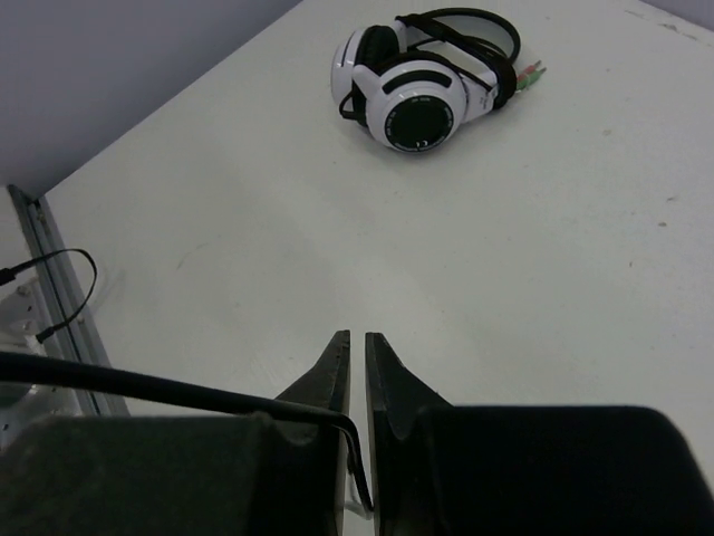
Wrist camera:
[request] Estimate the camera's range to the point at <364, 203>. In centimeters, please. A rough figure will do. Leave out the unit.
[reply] 46
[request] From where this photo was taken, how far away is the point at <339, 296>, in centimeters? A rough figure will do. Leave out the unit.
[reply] 42
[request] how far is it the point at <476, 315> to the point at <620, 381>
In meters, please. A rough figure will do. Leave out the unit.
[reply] 0.12
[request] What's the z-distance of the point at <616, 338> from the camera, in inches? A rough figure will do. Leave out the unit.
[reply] 13
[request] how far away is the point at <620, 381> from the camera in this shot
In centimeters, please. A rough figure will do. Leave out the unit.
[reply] 33
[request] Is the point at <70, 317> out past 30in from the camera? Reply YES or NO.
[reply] NO
